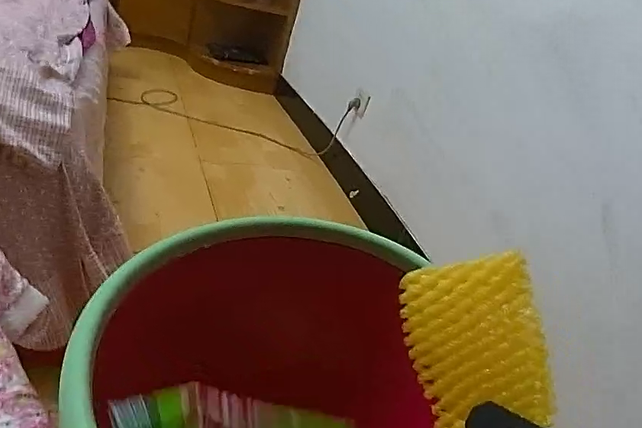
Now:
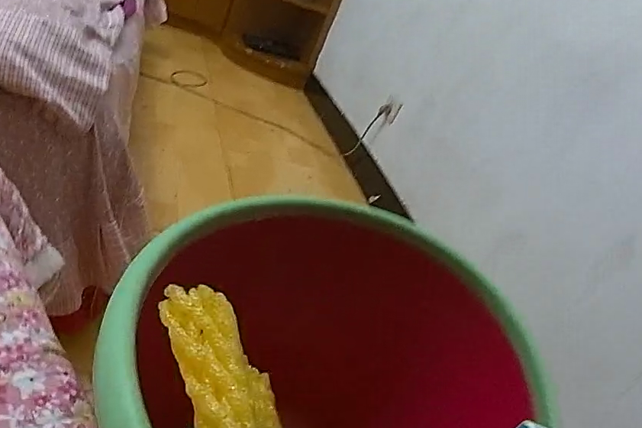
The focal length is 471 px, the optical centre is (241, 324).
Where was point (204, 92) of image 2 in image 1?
[176, 108]
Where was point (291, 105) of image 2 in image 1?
[263, 110]
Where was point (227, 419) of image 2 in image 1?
moved
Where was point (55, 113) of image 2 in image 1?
[22, 157]
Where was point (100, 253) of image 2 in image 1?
[84, 284]
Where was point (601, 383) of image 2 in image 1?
[596, 350]
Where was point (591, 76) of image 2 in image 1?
[551, 44]
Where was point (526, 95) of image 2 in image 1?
[489, 73]
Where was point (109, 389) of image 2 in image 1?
[70, 426]
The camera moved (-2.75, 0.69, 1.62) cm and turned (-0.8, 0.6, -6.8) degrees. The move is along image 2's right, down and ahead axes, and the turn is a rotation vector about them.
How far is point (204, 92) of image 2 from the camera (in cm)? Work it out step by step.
Same point in image 1: (176, 108)
Lens distortion: too large to triangulate
Estimated depth ≈ 181.6 cm
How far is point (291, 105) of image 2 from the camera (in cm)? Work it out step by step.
Same point in image 1: (263, 110)
Lens distortion: too large to triangulate
Estimated depth ≈ 196.8 cm
